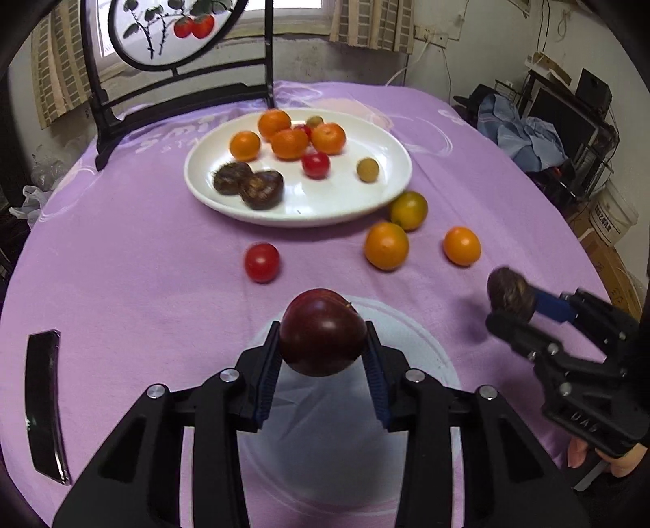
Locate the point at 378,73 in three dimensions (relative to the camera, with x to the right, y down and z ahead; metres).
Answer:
(0.262, -0.883, 0.862)

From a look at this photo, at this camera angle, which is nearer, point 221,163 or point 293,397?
point 293,397

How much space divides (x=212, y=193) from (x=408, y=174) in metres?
0.200

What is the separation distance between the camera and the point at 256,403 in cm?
6.9

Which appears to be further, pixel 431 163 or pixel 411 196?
pixel 431 163

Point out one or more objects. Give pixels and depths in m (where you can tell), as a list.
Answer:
- cherry tomato [262, 262]: 0.178 m
- white plate [390, 150]: 0.284 m
- dark red plum-like fruit [323, 333]: 0.094 m
- dark phone-like slab [43, 406]

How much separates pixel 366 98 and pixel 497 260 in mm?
411

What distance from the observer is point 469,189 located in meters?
0.280

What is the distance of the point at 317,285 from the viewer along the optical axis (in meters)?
0.194

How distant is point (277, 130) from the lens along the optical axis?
0.945ft

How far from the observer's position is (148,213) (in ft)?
0.748

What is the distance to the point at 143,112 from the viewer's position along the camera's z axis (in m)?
0.317

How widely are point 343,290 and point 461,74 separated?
1412 millimetres

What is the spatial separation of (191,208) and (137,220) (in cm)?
7.0

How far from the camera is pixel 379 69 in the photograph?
843 millimetres

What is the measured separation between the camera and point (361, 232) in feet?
0.747

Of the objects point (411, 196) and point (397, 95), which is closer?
point (411, 196)

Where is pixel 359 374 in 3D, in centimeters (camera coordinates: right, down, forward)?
(2.6, 7.2, 15.6)
